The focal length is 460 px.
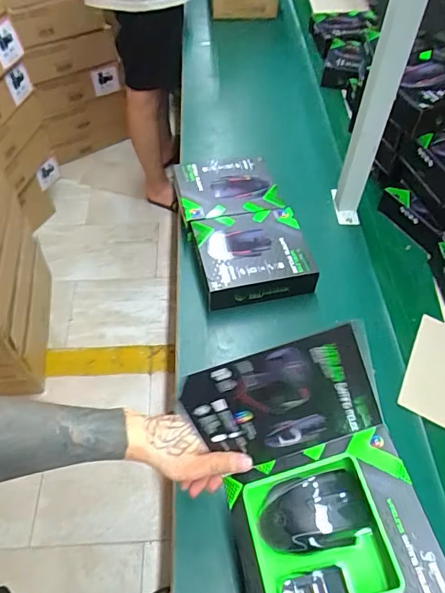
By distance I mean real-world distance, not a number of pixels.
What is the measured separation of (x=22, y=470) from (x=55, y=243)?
1472 millimetres

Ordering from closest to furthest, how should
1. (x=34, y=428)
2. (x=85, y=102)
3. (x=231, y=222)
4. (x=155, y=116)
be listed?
(x=34, y=428) → (x=231, y=222) → (x=155, y=116) → (x=85, y=102)

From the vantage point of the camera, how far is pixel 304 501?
0.475 m

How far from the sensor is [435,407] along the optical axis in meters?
0.718

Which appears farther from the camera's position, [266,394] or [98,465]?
[98,465]

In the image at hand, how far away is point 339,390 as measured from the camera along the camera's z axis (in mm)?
439

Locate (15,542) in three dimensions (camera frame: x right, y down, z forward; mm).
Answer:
(-530, 629, 1179)

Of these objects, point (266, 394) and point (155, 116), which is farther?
point (155, 116)

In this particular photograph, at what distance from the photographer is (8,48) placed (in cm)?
133.3

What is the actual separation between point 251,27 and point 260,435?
129.6 cm

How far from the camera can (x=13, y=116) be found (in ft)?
4.736

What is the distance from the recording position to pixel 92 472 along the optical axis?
1.297 m

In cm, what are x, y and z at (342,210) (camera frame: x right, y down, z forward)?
(22.6, -16.3, 87.2)

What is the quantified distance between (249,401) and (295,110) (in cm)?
88.1

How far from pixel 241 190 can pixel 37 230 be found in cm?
119.3

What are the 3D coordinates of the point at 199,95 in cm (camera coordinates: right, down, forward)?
(-5.8, -51.4, 117.5)

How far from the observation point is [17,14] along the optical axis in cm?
156.7

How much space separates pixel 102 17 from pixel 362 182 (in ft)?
4.378

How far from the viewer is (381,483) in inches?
17.83

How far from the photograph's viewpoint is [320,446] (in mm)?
488

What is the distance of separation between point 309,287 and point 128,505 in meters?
0.861

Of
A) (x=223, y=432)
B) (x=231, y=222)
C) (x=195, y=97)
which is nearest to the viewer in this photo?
(x=223, y=432)
